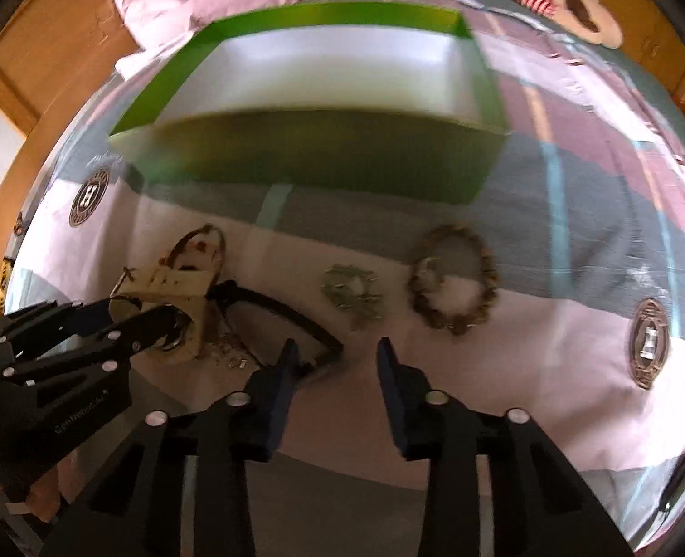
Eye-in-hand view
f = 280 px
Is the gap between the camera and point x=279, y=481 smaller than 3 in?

no

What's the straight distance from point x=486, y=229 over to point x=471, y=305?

2.1 in

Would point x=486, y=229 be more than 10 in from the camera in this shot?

no

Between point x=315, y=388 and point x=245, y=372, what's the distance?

1.8 in

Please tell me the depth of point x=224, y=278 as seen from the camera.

6.8 in

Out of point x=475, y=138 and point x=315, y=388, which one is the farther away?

point x=315, y=388

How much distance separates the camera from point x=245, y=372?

6.1 in

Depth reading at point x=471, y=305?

6.1 in

